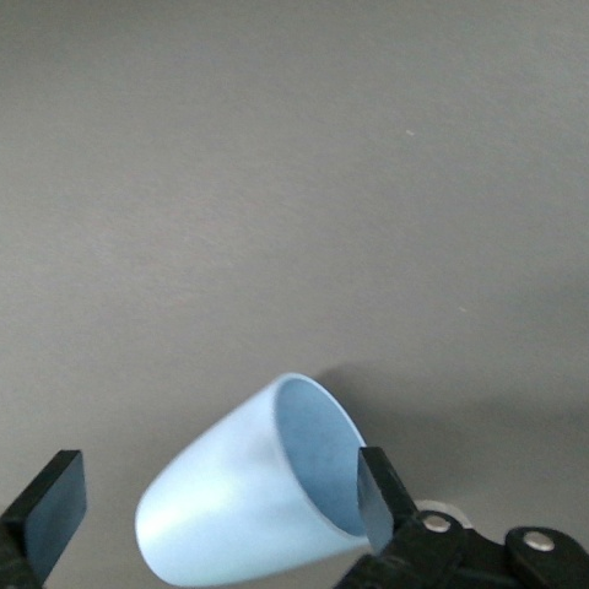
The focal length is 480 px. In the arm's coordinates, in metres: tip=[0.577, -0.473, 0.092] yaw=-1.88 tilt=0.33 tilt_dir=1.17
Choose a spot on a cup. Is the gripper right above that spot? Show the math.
Cup: at (255, 502)
Where the gripper would land: (248, 452)
Offset right in the picture ≈ 0.004 m
Offset up in the picture ≈ -0.018 m
Picture right, in the arm's axes = (cos(yaw), sin(yaw)) = (cos(-1.88), sin(-1.88)) = (-0.304, -0.953)
Picture up, in the arm's axes = (-sin(yaw), cos(yaw)) = (0.953, -0.304)
Move = offset right × picture right + offset up × picture up = 0.004 × (-0.304, -0.953) + (-0.018) × (0.953, -0.304) = (-0.018, 0.002) m
Target = tip + move = (0.577, -0.473) + (-0.018, 0.002) = (0.559, -0.471) m
Distance to move = √((-0.018)² + 0.002²) = 0.018 m
Lined up (within 0.02 m)? 0.018 < 0.02, so yes
